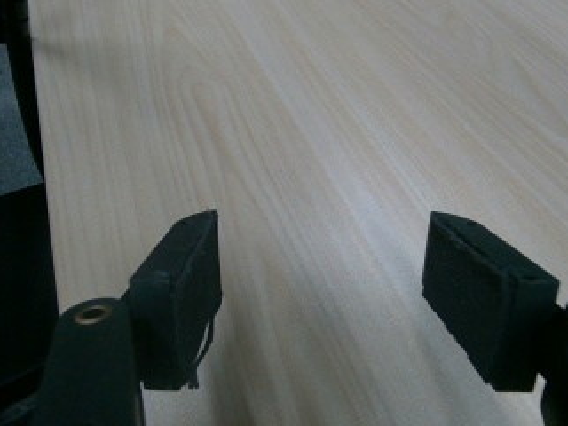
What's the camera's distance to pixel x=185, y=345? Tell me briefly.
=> By my estimate, pixel x=185, y=345 is 7.3 centimetres from the camera.
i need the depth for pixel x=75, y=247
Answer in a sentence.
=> The distance from the camera to pixel x=75, y=247 comes out to 13.6 centimetres.
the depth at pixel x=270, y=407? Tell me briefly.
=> From the lens, pixel x=270, y=407 is about 11.3 centimetres away.
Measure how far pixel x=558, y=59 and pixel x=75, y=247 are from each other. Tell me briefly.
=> Pixel x=558, y=59 and pixel x=75, y=247 sit about 28.5 centimetres from each other.
